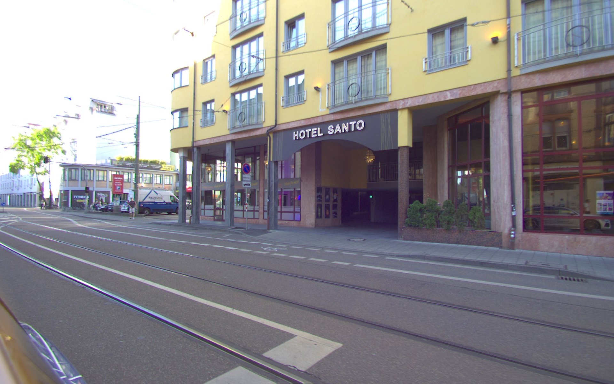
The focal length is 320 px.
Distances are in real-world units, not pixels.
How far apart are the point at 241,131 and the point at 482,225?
12430mm

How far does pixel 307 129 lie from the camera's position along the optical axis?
15031 mm

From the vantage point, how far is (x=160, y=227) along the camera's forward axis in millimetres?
22091

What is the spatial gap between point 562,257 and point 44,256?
14.4 m

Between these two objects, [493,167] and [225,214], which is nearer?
[493,167]

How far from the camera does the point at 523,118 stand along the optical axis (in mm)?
9992

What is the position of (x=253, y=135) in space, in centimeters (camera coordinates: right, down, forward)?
(-266, -290, 1731)

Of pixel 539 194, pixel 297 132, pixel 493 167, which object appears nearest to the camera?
pixel 539 194

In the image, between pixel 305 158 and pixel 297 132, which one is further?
pixel 305 158

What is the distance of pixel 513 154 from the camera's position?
9886mm

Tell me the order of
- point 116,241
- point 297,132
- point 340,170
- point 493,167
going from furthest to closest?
1. point 340,170
2. point 297,132
3. point 116,241
4. point 493,167

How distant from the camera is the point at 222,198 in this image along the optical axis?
76.5ft

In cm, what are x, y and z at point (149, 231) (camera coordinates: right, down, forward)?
(-890, 228, 1863)

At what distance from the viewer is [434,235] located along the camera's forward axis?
11.3 meters

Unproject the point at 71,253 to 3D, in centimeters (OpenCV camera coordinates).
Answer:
(-680, 180, 942)

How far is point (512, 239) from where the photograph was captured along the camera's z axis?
9922 mm

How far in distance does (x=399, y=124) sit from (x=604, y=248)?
6.96m

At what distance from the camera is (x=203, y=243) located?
12688 millimetres

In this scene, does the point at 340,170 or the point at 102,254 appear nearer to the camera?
the point at 102,254

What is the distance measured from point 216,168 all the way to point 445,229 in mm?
19665

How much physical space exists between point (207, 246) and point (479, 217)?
9.32 m

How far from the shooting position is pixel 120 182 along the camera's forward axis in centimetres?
3397

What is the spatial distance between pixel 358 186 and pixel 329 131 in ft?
25.3
